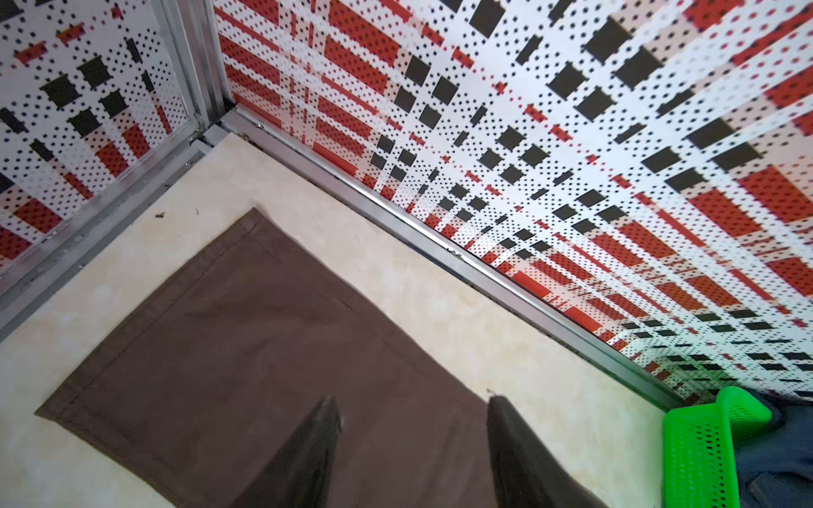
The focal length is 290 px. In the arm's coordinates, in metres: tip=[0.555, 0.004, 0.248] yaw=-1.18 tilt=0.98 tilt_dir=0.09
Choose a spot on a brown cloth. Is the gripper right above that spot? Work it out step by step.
Brown cloth: pixel (255, 335)
Where the gripper would land: (319, 402)
Gap right in the image ≈ -0.070 m
Gap up in the image ≈ 0.057 m
Image right, in the arm's axes = (cos(yaw), sin(yaw)) = (cos(-1.18), sin(-1.18)) = (0.381, -0.925)
Image up, in the arm's axes = (-sin(yaw), cos(yaw)) = (0.925, 0.381)
Move = gap right × image right + gap up × image up = -0.070 × (0.381, -0.925) + 0.057 × (0.925, 0.381) = (0.026, 0.086) m
New position = tip + move = (0.555, 0.004) + (0.026, 0.086) = (0.581, 0.090) m
Distance to move = √(0.026² + 0.086²) = 0.090 m
Lined up (within 0.02 m)? 0.090 ≥ 0.02, so no
